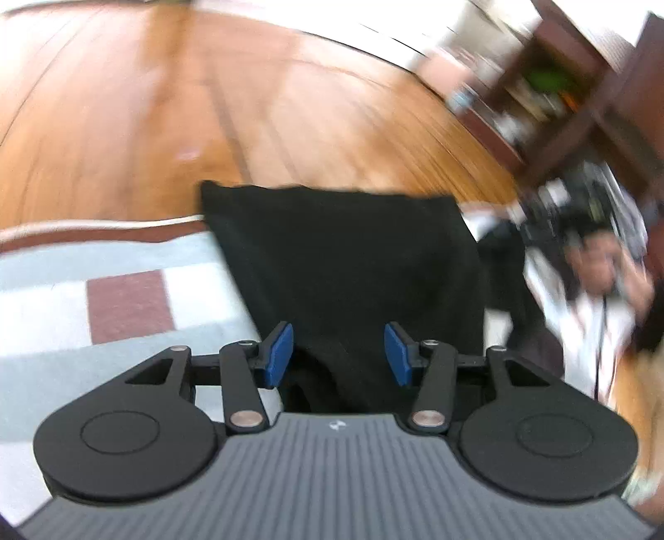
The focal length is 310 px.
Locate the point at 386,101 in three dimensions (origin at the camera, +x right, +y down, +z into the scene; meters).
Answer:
(0.127, -0.458, 0.740)

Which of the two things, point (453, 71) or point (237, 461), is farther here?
point (453, 71)

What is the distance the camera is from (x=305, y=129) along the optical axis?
16.88 inches

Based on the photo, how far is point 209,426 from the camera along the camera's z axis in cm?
5.9

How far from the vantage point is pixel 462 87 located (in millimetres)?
1091

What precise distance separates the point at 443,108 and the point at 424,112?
341mm

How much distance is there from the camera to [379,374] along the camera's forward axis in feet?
0.792

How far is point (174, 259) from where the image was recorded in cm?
20.9

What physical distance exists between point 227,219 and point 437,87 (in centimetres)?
133.0

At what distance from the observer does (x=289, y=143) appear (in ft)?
1.270

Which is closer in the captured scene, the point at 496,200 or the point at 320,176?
the point at 320,176

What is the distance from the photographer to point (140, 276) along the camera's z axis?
0.186 m

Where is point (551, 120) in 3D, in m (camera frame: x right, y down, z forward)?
(0.872, -0.615, 0.929)

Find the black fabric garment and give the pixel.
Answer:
(340, 258)

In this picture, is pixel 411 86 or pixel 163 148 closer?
pixel 163 148

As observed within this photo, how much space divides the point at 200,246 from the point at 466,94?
1.289 metres

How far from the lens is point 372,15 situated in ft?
3.104

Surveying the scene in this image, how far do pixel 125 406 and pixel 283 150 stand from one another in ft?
1.196
